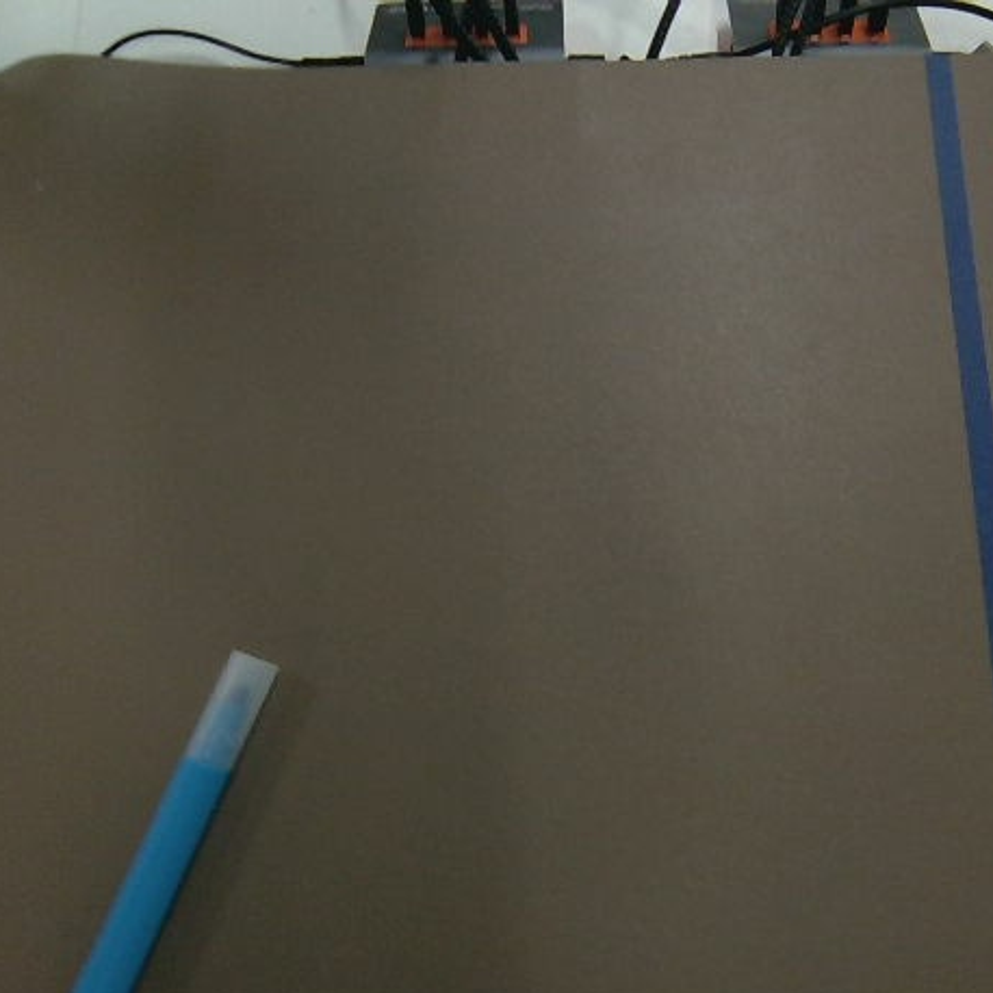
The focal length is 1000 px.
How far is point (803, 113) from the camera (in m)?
0.40
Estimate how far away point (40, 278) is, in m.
0.37
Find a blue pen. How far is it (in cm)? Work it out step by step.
Pixel: (243, 692)
Edge pixels: (142, 843), (189, 865)
Size in the image = √((189 - 142)² + (865 - 843)²) = 52 px
Actual size ≈ 1.6 cm
Depth = focal length · actual size / size in the image = 1000 · 1.6 / 52 = 30.8 cm
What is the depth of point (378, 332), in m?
0.36
